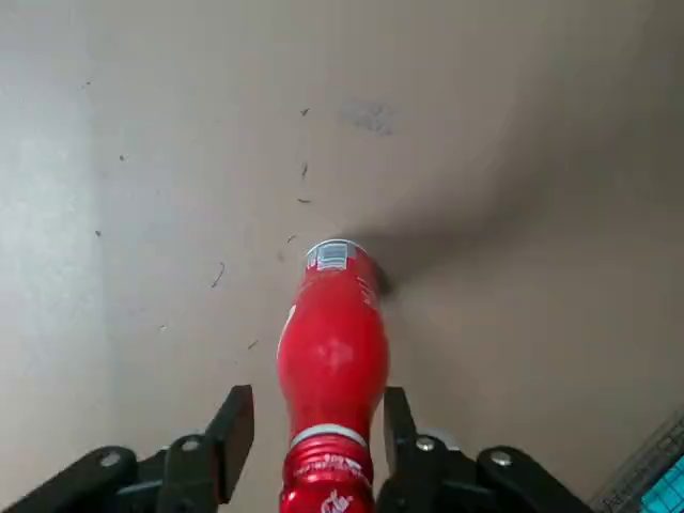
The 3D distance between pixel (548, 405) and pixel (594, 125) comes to 0.21 m.
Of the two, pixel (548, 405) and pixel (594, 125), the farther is pixel (548, 405).
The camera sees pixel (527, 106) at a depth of 0.25 m.
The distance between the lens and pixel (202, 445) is 0.11 m.
